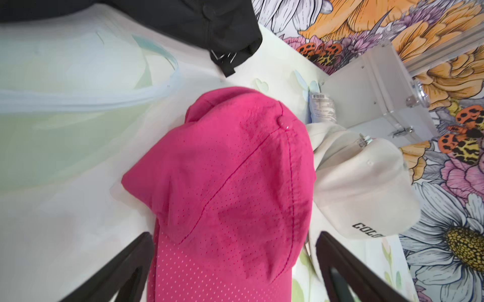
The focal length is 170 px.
- What distance lies between the hot pink cap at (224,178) and the tips of the gripper? Tell me briefly.
- Roughly 0.062 m.
